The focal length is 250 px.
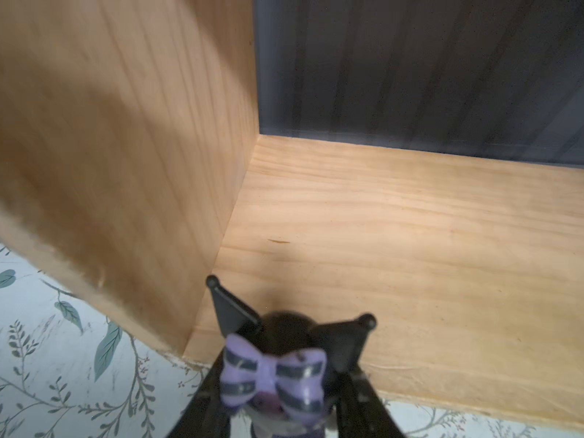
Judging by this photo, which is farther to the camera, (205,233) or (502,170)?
(502,170)

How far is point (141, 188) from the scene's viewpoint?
0.08 meters

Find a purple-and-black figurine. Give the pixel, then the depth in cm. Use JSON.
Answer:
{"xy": [271, 373], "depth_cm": 6.6}

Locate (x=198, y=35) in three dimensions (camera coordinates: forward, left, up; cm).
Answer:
(10.5, 4.1, 7.4)

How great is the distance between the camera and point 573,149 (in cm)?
37.3

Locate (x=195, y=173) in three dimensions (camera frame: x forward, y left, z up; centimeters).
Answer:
(11.8, 4.7, 2.0)

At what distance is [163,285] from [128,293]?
21 mm

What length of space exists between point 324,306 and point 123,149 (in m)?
0.12

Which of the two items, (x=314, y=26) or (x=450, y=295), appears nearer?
(x=450, y=295)

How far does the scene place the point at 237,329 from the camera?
86mm

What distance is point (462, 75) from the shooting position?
309 mm

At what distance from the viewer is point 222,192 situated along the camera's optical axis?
0.16m

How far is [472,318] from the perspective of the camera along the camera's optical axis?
0.488ft

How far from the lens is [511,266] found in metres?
0.17

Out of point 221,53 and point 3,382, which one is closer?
point 221,53

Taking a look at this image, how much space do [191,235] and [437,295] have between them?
149 millimetres

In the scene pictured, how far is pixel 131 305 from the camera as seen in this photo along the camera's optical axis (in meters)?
0.08

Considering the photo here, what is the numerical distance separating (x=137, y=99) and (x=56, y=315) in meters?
0.22
